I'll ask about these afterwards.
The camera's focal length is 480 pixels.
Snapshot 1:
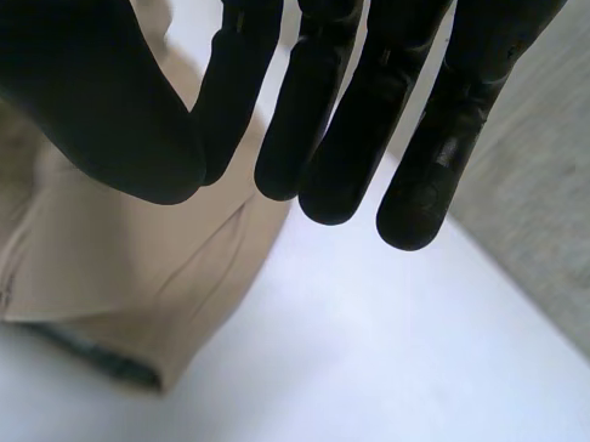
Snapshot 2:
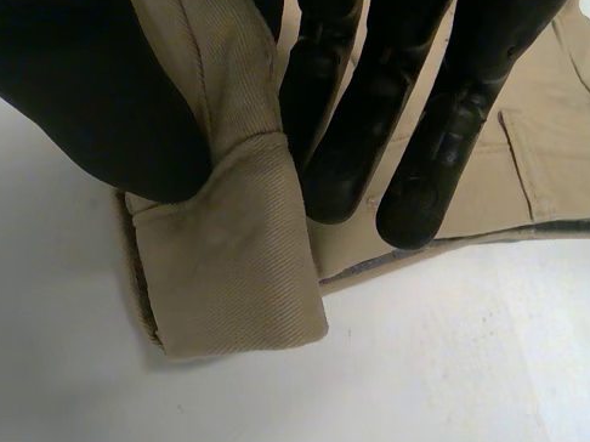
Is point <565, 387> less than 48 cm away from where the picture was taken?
Yes
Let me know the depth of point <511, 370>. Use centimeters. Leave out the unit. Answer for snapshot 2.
22.2
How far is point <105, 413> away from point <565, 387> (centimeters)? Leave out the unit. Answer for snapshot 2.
22.4
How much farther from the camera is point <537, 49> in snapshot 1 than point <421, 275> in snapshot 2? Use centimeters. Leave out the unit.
43.0
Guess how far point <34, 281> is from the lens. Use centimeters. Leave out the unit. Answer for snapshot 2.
12.2
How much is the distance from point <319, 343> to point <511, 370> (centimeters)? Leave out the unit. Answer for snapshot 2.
10.9
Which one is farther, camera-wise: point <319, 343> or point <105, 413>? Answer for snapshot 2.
point <319, 343>
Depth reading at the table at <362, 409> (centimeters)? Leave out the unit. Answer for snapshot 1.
31.8
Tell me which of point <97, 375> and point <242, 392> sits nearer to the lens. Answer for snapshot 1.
point <97, 375>
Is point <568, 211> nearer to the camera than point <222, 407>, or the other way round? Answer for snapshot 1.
point <222, 407>
